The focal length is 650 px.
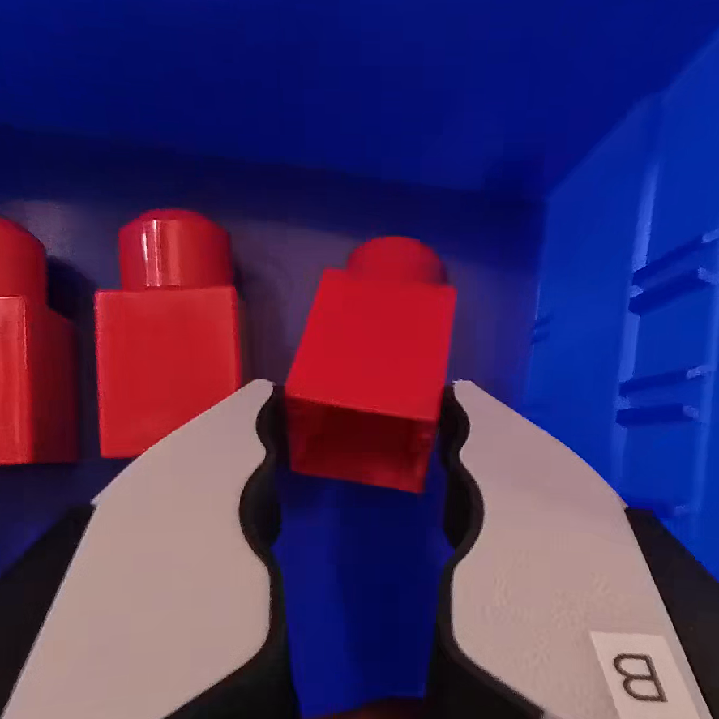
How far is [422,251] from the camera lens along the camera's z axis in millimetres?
161

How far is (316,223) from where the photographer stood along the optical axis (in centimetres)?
18.7

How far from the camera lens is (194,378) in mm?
147

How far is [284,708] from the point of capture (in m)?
0.074

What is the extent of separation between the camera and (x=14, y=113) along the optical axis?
180 millimetres

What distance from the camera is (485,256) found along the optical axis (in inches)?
7.39

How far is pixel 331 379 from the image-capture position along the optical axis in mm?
131
